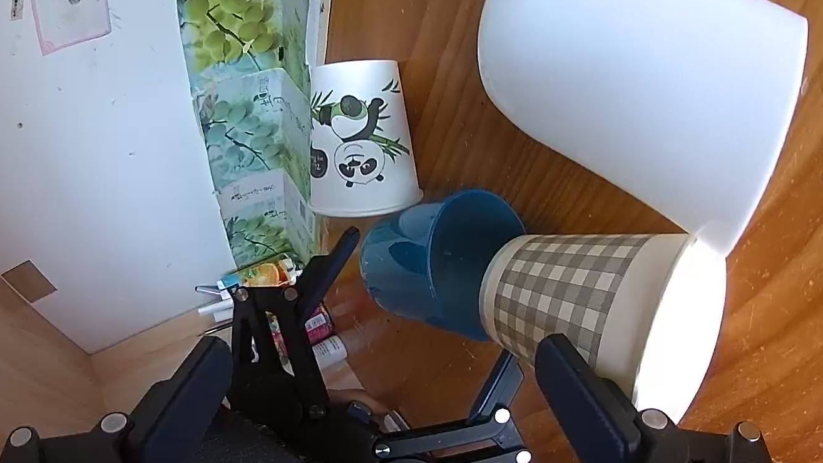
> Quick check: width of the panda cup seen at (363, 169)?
About 5.5 cm across.
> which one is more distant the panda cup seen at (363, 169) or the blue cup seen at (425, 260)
The panda cup sits farther back.
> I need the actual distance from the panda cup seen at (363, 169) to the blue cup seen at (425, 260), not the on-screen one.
I get 6.8 cm.
